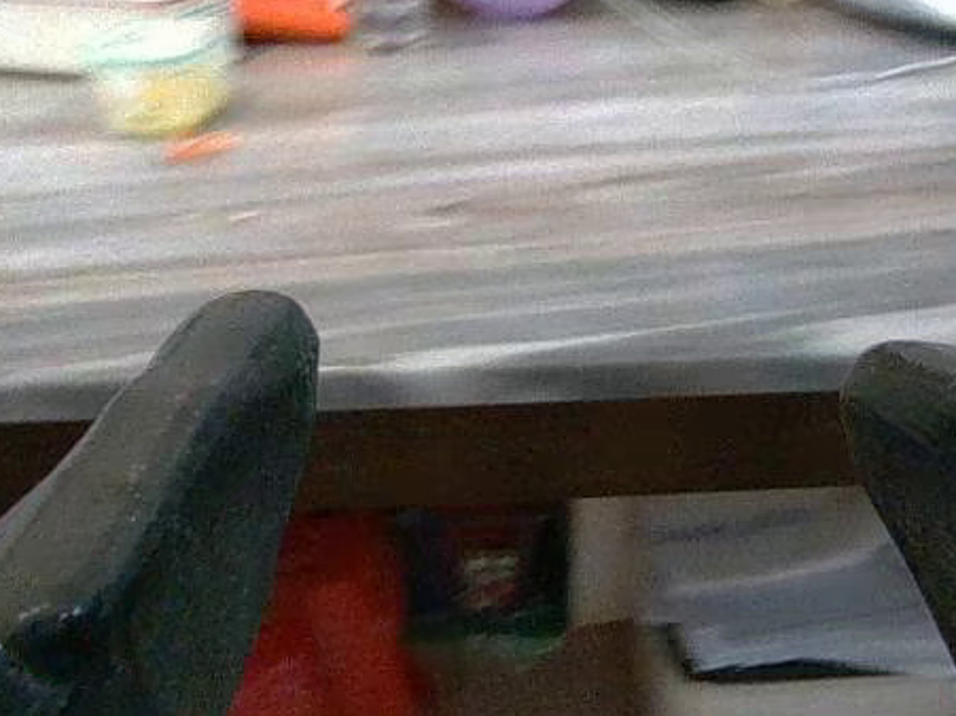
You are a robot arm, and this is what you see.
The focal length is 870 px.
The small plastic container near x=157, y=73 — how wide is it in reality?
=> 2.9 inches.
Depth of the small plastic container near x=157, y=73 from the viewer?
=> 17.5 inches.
